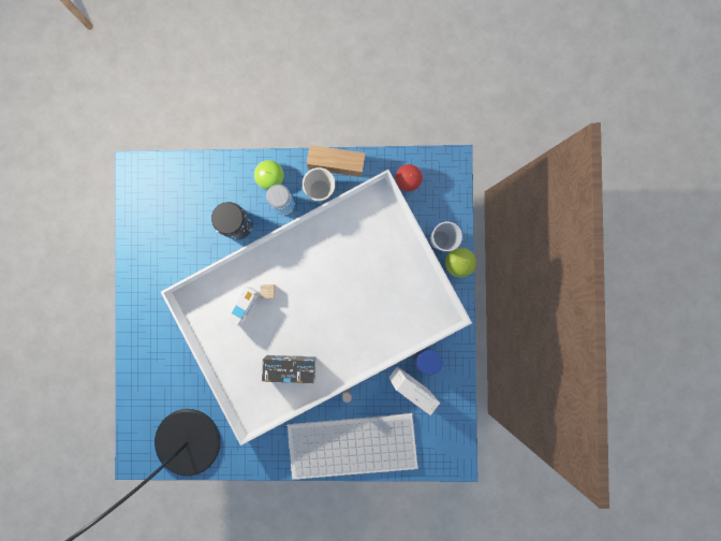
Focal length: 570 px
<question>distance camera the can at column 280, row 199</question>
<answer>In camera coordinates, the can at column 280, row 199 has a depth of 126 centimeters.</answer>
<question>Please estimate how far the spot at pixel column 248, row 331 lies from the box at column 243, row 306.</question>
<answer>Going straight from the spot at pixel column 248, row 331 to the box at column 243, row 306 covers 10 centimeters.</answer>
<question>Estimate the distance between the camera and the cup at column 319, row 184.</question>
<answer>The photo places the cup at column 319, row 184 at a depth of 139 centimeters.</answer>
